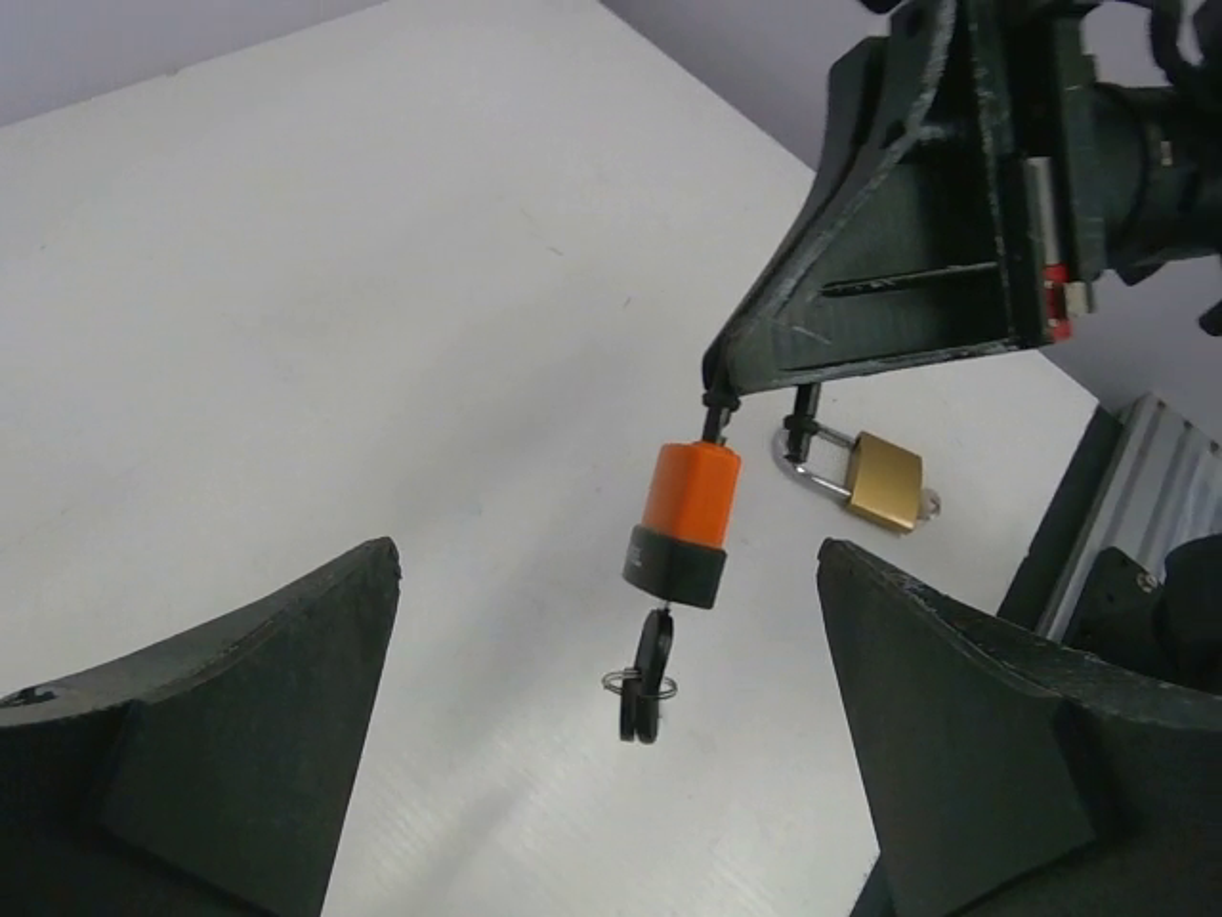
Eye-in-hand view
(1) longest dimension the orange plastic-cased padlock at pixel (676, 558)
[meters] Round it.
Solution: I'd guess 0.04 meters.
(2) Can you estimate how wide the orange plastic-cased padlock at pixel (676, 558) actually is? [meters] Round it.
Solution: My estimate is 0.02 meters.
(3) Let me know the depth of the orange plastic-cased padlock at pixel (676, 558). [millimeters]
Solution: Depth: 196 millimeters.
